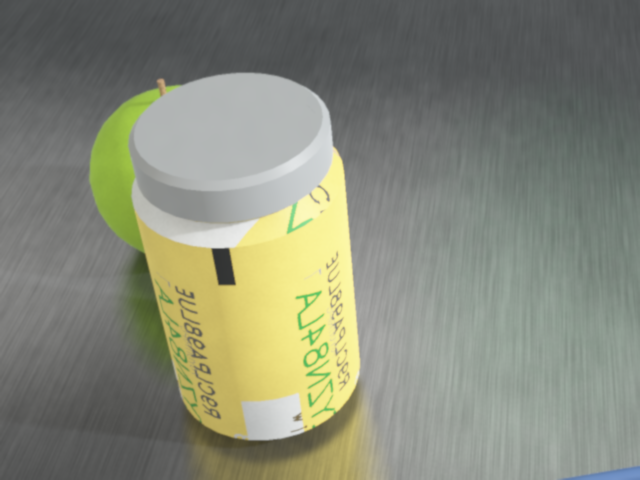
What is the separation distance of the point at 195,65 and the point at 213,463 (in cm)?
25.9

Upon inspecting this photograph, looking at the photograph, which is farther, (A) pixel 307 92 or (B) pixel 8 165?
(B) pixel 8 165

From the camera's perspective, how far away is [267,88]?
1.039ft

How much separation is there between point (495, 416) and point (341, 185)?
0.101m

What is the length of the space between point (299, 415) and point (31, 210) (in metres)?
0.184

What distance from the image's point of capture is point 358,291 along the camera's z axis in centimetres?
40.6

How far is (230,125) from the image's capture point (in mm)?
303

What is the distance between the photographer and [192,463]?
0.349 metres

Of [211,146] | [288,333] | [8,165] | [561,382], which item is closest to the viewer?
[211,146]

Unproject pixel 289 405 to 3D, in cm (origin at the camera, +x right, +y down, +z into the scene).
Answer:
(-1.0, 5.3, 33.8)

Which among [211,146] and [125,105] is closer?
[211,146]

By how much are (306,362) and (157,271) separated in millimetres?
55

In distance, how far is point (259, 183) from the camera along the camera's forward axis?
284mm

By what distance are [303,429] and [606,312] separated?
0.123 metres

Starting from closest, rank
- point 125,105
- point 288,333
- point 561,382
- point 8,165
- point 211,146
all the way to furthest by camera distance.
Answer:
point 211,146, point 288,333, point 561,382, point 125,105, point 8,165

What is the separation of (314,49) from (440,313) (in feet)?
0.677

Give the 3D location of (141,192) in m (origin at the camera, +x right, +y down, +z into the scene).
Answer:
(-0.051, -0.014, 0.303)

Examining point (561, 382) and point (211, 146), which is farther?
point (561, 382)

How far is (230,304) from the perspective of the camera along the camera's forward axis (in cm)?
30.7

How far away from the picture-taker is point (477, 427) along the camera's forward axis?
0.351 m

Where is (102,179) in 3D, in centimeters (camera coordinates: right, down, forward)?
(-8.2, -2.3, 39.7)

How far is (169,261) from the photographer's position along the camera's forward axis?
0.305 metres

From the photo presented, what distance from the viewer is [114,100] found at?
0.527 meters
